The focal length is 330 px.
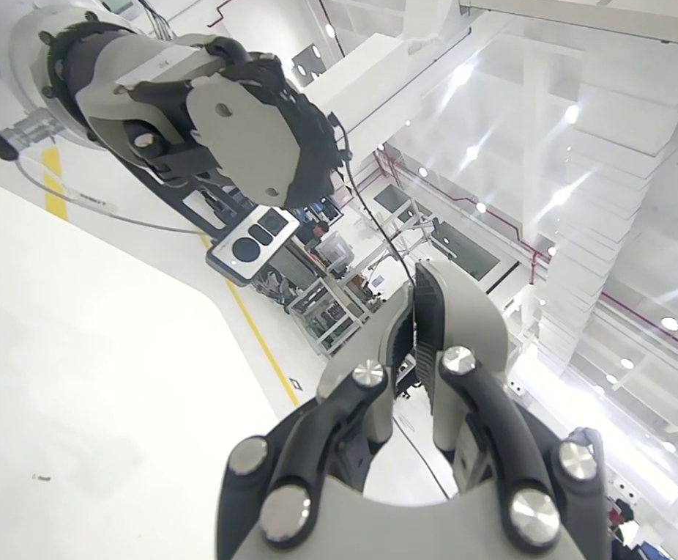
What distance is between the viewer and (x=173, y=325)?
0.665 metres

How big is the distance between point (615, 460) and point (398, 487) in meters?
4.842

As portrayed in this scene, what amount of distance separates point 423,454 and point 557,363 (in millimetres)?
4085

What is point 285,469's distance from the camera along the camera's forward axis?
0.067 metres

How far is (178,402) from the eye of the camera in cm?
51.1

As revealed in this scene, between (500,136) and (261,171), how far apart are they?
16.924ft

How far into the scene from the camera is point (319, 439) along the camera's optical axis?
0.232 ft

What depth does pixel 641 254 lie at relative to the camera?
3.547m

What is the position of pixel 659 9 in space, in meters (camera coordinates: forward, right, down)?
(1.702, 2.047, -1.747)

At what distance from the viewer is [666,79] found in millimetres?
2039

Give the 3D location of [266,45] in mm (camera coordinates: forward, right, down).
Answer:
(6529, -1229, -4318)

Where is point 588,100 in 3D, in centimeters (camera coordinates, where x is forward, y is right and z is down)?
(266.1, 236.5, -171.5)

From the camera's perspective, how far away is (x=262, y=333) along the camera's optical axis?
3.213 meters

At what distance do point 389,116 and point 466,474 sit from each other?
4.843 meters

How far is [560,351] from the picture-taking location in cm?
585.0

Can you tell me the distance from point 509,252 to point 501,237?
0.382 m

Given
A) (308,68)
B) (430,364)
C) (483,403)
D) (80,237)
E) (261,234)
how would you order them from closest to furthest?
(483,403)
(430,364)
(261,234)
(80,237)
(308,68)

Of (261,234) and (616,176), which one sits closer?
(261,234)

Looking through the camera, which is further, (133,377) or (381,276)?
(381,276)

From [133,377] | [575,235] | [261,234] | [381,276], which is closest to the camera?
[261,234]

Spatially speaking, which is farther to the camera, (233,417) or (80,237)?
(80,237)

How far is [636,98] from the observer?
229.3 cm

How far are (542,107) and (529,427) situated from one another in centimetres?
440.7
